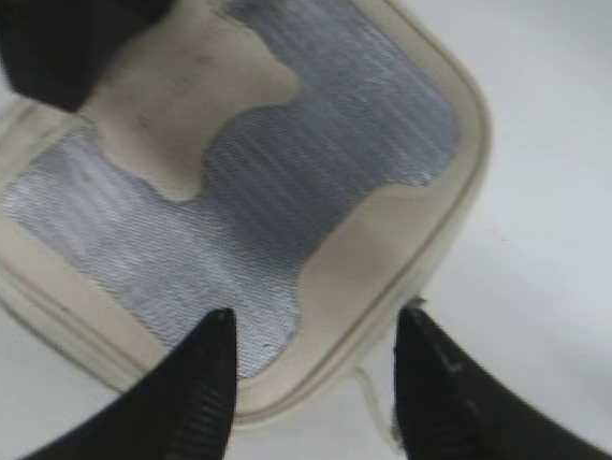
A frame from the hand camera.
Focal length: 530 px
Need depth of the spot at pixel (536, 131) from the camera.

roughly 14.4 inches

Which object, the spot at pixel (587, 455) or the spot at pixel (394, 454), has more distance to the camera?

the spot at pixel (394, 454)

Estimate how far from the lens the spot at pixel (25, 423) is.

roughly 12.0 inches

Nearer to camera: the spot at pixel (602, 386), or the spot at pixel (206, 361)?

the spot at pixel (206, 361)

Distance between the spot at pixel (25, 423) and the spot at pixel (394, 454) please

roughly 8.3 inches

Next, the distance between the spot at pixel (206, 361) and the spot at pixel (587, 455).

roughly 2.3 inches

